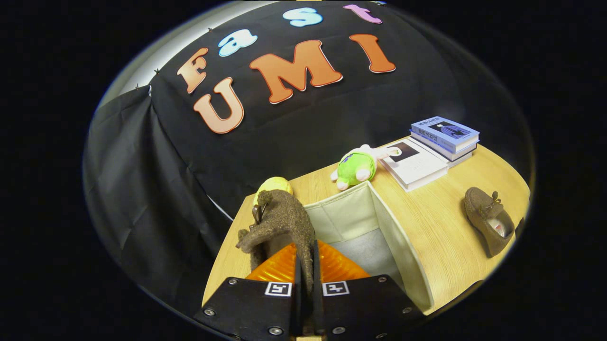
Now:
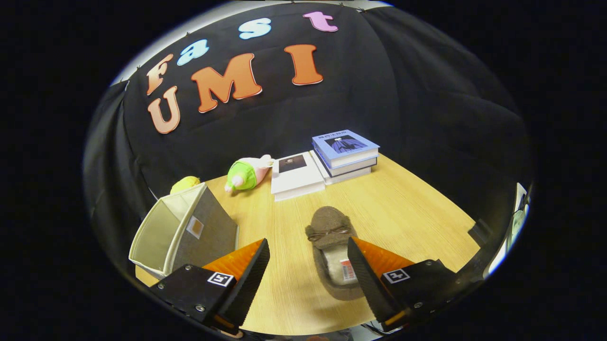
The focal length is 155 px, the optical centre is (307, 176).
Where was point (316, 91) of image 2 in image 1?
[390, 80]
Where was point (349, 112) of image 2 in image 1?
[423, 98]
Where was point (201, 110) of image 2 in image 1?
[272, 100]
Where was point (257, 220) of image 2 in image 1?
[399, 212]
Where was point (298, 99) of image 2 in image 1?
[377, 87]
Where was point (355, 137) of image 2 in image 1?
[453, 123]
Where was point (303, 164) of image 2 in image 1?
[414, 151]
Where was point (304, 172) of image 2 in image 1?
[424, 158]
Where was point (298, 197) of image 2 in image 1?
[429, 185]
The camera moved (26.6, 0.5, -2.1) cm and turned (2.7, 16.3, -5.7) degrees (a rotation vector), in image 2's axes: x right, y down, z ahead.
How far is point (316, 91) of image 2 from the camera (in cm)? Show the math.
In image 1: (390, 80)
Lens distortion: too large to triangulate
Depth by eye ≈ 68.5 cm
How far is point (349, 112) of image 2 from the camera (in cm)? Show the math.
In image 1: (423, 98)
Lens distortion: too large to triangulate
Depth by eye ≈ 77.1 cm
